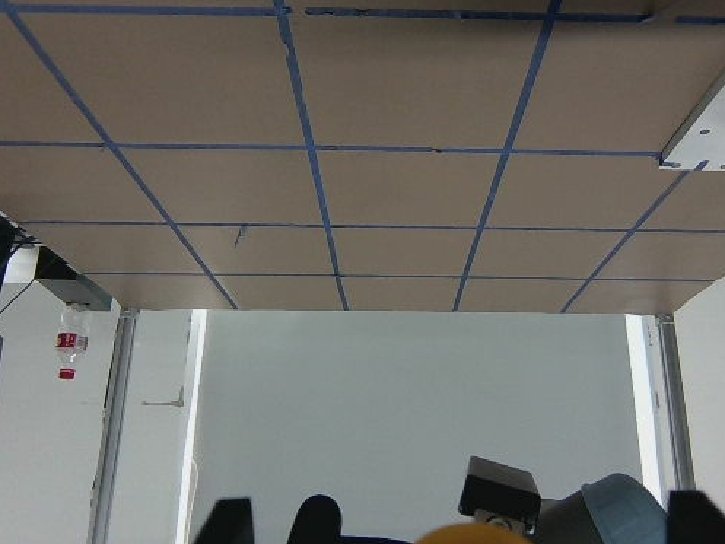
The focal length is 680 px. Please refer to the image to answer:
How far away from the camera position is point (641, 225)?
103.0 cm

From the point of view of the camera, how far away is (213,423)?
103.22 inches

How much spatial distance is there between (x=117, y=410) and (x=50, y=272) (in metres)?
0.315

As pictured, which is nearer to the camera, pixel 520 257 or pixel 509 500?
pixel 509 500

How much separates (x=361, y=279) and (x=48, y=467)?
75.36 inches

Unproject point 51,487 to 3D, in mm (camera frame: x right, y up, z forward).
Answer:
(-1157, -807, 2615)

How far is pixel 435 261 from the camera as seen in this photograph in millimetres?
1201

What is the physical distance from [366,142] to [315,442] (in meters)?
1.944

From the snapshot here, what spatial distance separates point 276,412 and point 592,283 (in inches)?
63.62

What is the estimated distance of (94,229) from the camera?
109.6 cm

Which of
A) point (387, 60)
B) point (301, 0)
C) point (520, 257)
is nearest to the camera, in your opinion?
point (301, 0)

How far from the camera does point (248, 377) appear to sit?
2660mm

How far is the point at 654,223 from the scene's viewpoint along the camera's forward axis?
102.2 cm

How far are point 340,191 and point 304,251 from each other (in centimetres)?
24.3

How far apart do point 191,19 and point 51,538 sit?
2.495m

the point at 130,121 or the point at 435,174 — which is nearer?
the point at 130,121

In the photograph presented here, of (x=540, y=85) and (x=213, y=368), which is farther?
(x=213, y=368)

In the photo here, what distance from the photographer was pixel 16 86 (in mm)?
728

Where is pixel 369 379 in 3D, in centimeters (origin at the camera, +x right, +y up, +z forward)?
(2.9, -41.7, 262.8)

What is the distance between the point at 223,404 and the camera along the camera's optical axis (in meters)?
2.638

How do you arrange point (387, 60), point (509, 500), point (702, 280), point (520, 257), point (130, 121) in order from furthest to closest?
point (702, 280) → point (520, 257) → point (130, 121) → point (387, 60) → point (509, 500)

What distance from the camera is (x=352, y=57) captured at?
662 millimetres

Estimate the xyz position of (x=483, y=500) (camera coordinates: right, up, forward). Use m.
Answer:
(0.046, -0.088, 0.258)
